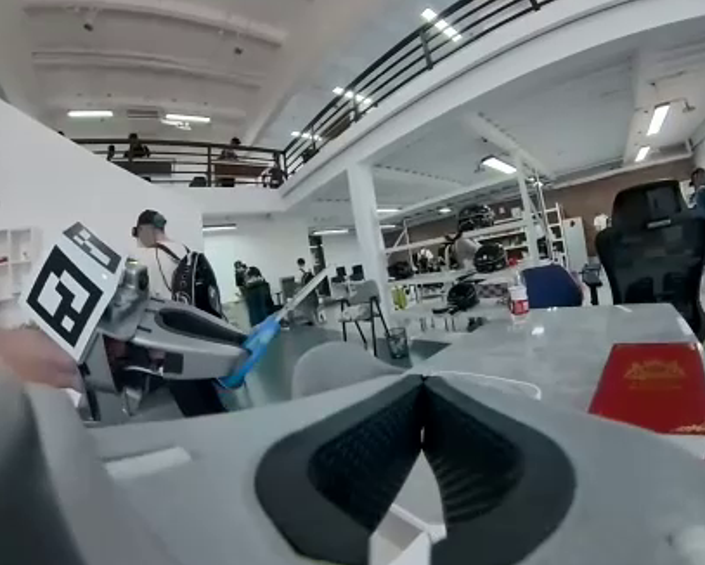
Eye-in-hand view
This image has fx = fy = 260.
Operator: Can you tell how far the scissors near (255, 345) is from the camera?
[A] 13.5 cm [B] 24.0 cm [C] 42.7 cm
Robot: [B] 24.0 cm
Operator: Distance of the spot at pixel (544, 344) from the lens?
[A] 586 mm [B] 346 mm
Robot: [A] 586 mm
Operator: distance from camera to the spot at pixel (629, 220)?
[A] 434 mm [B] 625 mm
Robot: [B] 625 mm
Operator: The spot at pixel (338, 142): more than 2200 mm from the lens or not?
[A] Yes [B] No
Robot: [A] Yes
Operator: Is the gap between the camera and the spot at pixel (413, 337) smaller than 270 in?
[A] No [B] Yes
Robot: [B] Yes
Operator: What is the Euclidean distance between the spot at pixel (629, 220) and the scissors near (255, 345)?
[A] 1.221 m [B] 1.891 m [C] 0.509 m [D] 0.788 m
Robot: [A] 1.221 m
